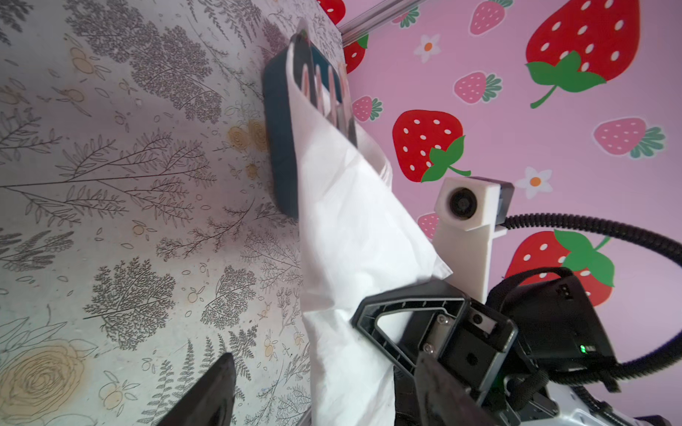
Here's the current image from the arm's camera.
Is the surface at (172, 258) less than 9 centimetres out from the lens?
No
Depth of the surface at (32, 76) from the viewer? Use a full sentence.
Relative to the camera, the surface at (32, 76) sits at a depth of 15.3 centimetres.
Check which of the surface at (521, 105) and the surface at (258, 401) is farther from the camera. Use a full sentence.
Depth comparison of the surface at (521, 105) and the surface at (258, 401): the farther is the surface at (521, 105).
